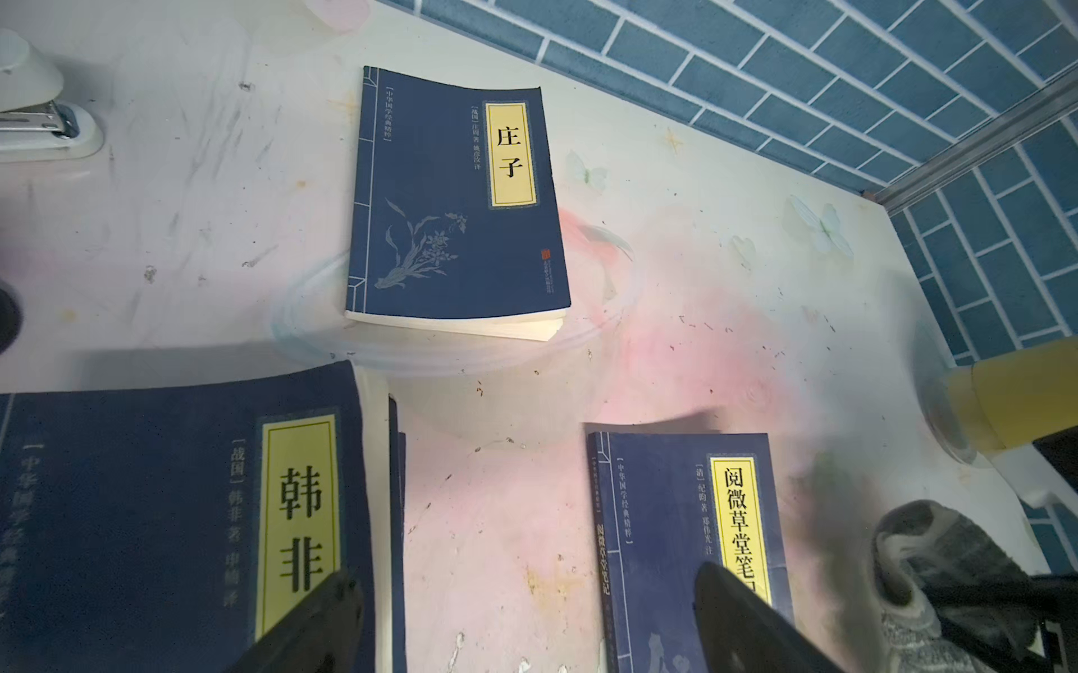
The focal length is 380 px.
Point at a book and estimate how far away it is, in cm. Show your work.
Location: (458, 253)
Edges: (354, 195), (557, 211)
Size in pixels = sqrt((557 - 354)^2 + (211 - 195)^2) = 204 px
Physical size: about 12.7 cm
Distance from the camera = focal length * physical size / size in pixels = 380 * 12.7 / 204 = 23.7 cm
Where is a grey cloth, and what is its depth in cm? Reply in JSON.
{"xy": [933, 550], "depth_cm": 26.6}
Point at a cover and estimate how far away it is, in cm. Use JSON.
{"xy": [185, 501], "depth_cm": 12.3}
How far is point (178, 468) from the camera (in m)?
0.126
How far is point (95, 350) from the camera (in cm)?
16.8
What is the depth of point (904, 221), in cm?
61.4
